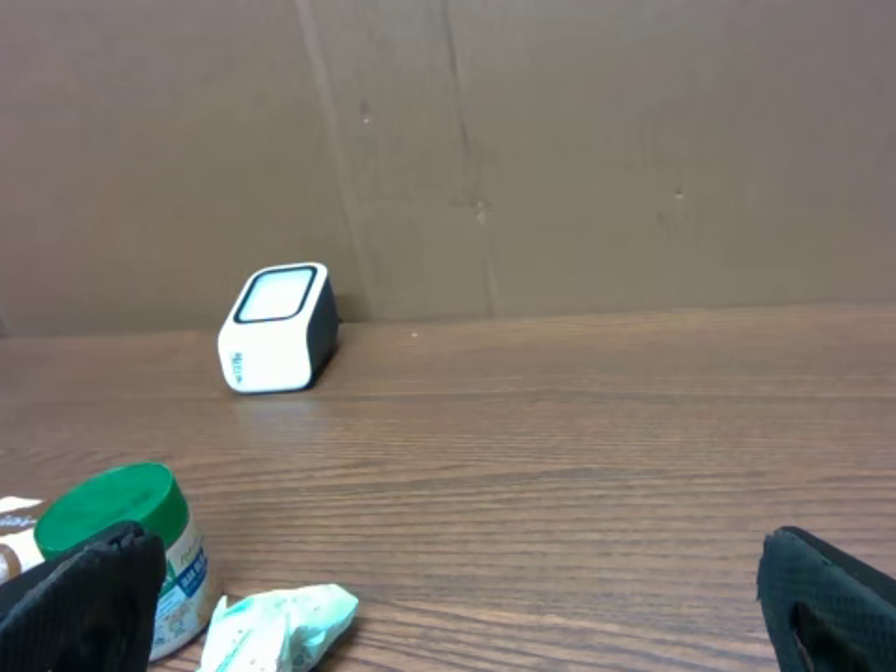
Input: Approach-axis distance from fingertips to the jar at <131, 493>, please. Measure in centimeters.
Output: ~17.6cm
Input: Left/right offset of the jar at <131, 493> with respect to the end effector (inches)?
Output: left 7.0in
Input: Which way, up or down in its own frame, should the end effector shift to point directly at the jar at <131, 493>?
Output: down
